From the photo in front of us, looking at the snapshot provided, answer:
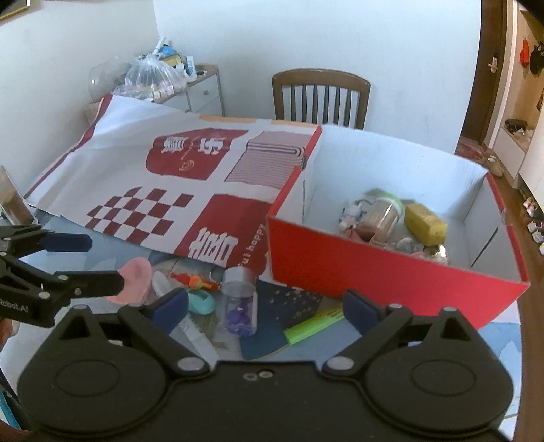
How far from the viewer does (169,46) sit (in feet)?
3.484

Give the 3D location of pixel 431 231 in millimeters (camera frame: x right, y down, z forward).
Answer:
(214, 0, 277)

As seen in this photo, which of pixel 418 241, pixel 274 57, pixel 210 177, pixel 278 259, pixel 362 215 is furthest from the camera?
pixel 274 57

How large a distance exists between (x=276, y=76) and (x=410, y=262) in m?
1.101

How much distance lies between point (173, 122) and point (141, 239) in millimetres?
470

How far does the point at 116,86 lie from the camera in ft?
2.652

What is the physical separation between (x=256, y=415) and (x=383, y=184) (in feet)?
1.307

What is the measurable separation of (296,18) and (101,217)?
113.1cm

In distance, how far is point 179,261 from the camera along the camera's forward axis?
0.333m

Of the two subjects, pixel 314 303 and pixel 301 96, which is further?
pixel 301 96

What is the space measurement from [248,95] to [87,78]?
2.712 ft

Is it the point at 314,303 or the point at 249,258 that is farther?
the point at 249,258

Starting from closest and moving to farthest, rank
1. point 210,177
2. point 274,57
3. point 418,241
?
point 418,241 → point 210,177 → point 274,57

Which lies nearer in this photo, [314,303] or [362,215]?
[314,303]

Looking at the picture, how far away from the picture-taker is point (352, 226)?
33.6cm

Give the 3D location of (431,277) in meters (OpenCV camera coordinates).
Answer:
(0.145, 0.040, 0.186)

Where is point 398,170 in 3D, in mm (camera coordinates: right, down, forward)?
(204, -95, 344)

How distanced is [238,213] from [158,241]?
5.08 inches

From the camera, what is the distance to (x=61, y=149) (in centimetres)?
71.3

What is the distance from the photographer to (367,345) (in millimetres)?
63

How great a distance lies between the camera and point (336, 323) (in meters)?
0.259

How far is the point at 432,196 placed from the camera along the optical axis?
0.343m

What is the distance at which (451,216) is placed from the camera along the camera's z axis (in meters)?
0.347
